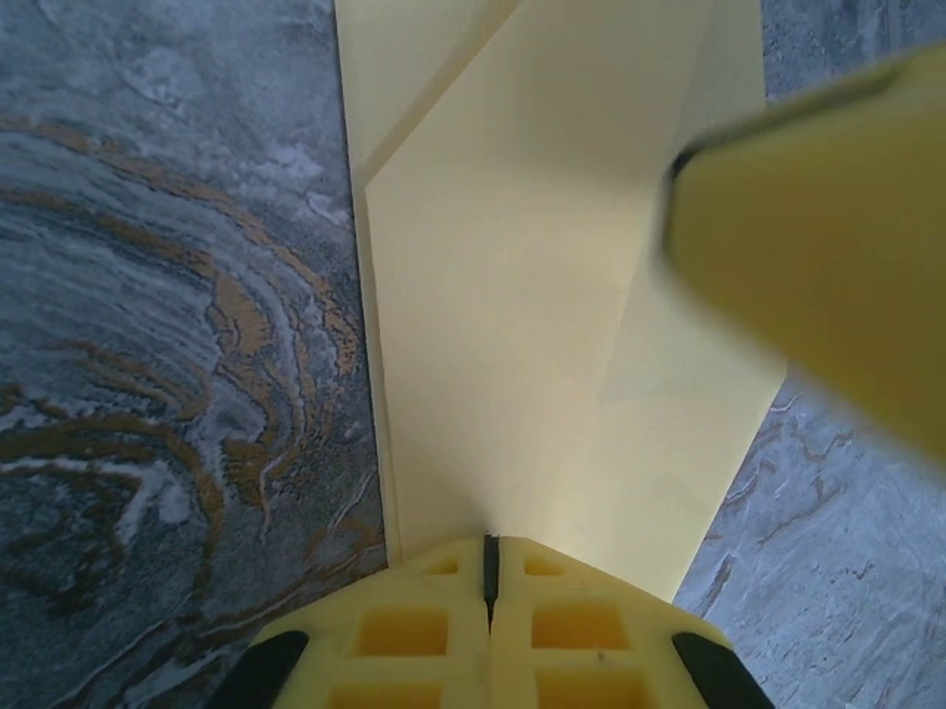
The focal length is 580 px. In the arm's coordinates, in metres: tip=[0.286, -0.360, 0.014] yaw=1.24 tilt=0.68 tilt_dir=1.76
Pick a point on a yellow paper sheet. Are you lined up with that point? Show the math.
Yellow paper sheet: at (563, 406)
Going straight down, the gripper lands at: (479, 566)
Error right in the picture ~ 0.018 m
Error up in the picture ~ 0.025 m
Picture right, in the arm's axes = (cos(yaw), sin(yaw)) = (cos(1.24), sin(1.24)) = (0.325, 0.946)
Picture up, in the arm's axes = (-sin(yaw), cos(yaw)) = (-0.946, 0.325)
Move = error right * picture right + error up * picture up = 0.018 * (0.325, 0.946) + 0.025 * (-0.946, 0.325) = (-0.018, 0.025) m
Goal = tip + move = (0.286, -0.360) + (-0.018, 0.025) = (0.268, -0.335) m
Length of the move = sqrt((-0.018)**2 + 0.025**2) = 0.031 m
Lined up (within 0.02 m)? 0.031 >= 0.02, so no
